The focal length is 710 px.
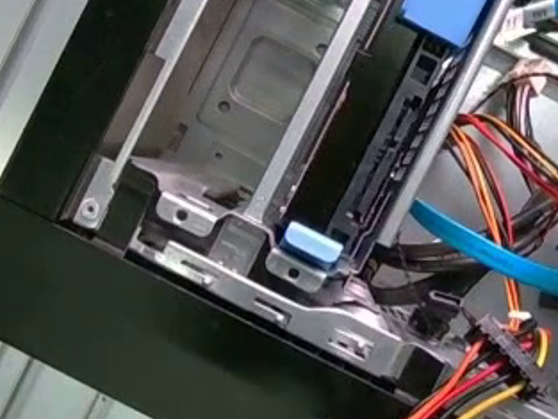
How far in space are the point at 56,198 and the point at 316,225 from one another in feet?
0.244

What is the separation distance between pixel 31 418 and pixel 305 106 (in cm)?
26.6

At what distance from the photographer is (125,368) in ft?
0.646

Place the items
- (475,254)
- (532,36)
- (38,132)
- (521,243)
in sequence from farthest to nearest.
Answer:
(532,36), (521,243), (475,254), (38,132)

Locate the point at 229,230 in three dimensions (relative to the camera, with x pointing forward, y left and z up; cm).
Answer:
(21.3, 1.5, -0.6)

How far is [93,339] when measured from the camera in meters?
0.197

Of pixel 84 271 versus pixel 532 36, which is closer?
pixel 84 271

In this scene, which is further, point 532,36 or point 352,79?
point 532,36

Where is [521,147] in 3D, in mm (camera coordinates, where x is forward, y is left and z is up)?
(288, -101, 26)

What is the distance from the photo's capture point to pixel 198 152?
36.6 cm

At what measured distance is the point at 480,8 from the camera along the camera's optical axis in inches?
7.97

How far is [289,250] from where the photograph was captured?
0.681ft

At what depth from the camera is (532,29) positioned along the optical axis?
0.285 meters

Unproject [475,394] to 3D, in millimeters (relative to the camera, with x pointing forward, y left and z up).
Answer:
(189, -53, -50)

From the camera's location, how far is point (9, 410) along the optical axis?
0.386 metres

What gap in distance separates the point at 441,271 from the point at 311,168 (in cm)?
11.0

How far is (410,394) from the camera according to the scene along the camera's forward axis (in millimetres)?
197

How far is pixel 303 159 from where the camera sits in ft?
0.701

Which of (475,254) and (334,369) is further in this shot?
(475,254)

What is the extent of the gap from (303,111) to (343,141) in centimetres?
1.5

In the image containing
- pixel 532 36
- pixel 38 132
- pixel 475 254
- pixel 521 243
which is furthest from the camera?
pixel 532 36

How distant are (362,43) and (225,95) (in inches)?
6.40

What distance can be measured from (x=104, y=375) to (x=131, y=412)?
19.9 centimetres
